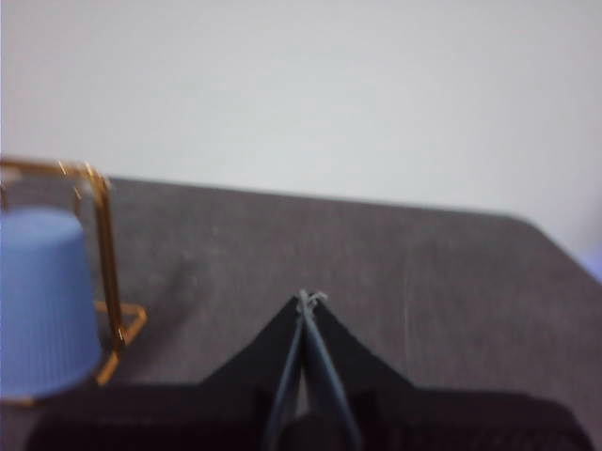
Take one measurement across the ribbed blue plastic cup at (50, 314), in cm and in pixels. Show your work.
Actual span ≈ 12.6 cm
Edges: (50, 208), (50, 395)
Span in the image = 395 - 208 = 187 px
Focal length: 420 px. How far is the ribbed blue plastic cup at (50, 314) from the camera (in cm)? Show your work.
Depth = focal length · actual span / span in the image = 420 · 12.6 / 187 = 28.3 cm
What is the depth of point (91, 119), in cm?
74.0
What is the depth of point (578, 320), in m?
0.50
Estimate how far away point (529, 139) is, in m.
0.76
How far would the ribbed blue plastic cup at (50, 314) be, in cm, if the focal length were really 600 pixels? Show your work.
Depth = focal length · actual span / span in the image = 600 · 12.6 / 187 = 40.4 cm
